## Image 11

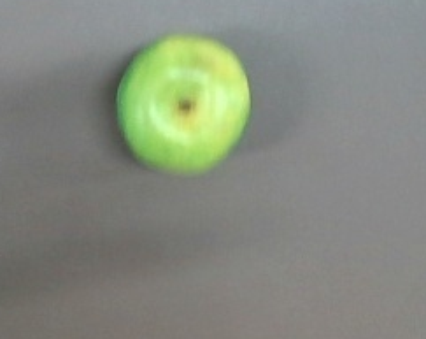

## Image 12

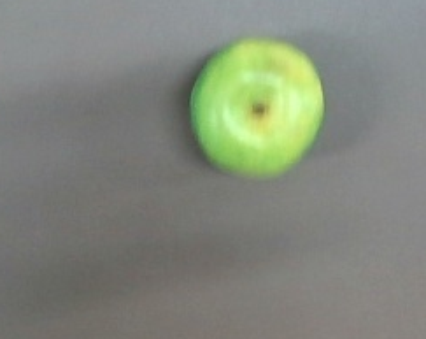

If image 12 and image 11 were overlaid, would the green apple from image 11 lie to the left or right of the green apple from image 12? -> left
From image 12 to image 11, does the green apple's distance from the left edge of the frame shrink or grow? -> shrink
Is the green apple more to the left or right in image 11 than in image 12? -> left
